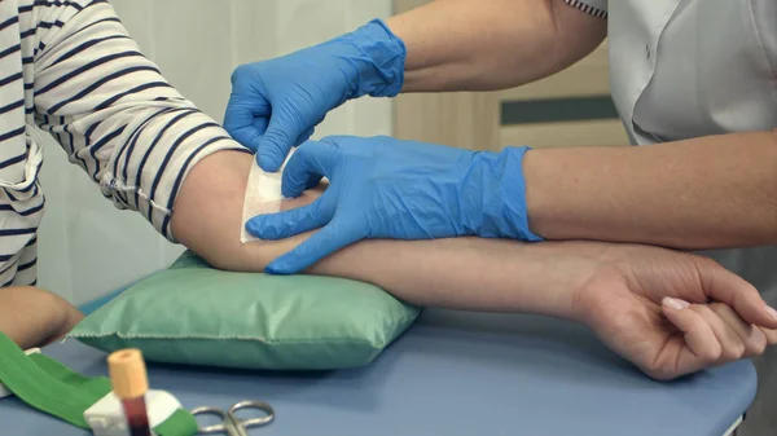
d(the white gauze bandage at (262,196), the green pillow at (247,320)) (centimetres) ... 14
